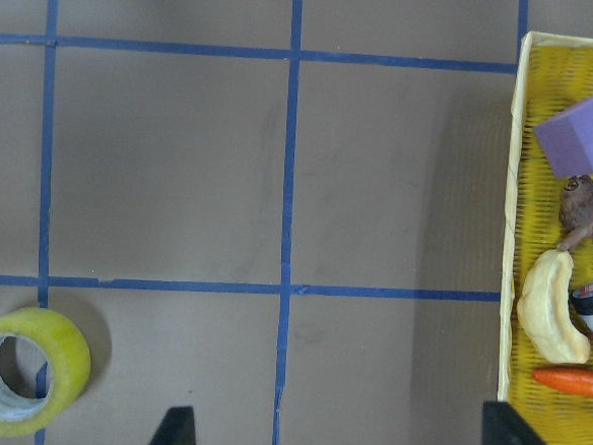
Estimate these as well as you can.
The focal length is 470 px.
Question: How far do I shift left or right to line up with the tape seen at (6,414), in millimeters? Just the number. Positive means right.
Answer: -292

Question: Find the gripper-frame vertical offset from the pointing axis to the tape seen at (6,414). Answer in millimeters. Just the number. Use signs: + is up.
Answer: -130

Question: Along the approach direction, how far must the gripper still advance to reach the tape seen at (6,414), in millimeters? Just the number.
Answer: 267

